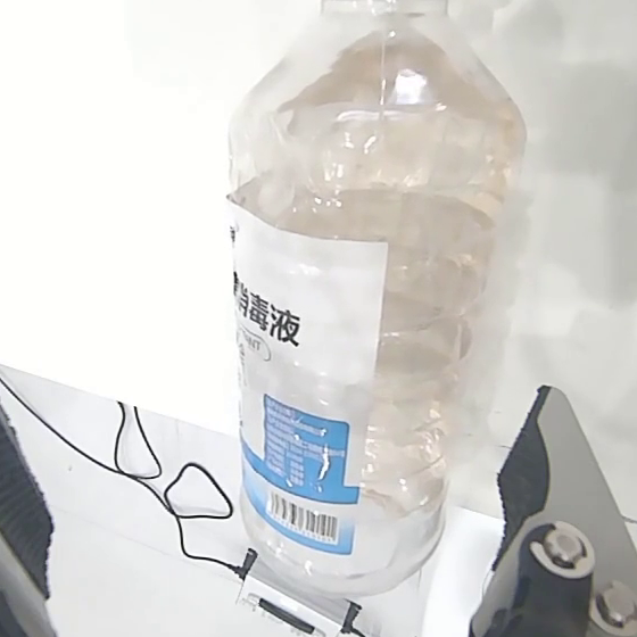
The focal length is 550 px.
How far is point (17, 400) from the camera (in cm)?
131.9
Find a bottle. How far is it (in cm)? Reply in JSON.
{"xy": [372, 157], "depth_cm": 9.6}
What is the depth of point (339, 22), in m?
0.098
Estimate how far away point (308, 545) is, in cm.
13.9
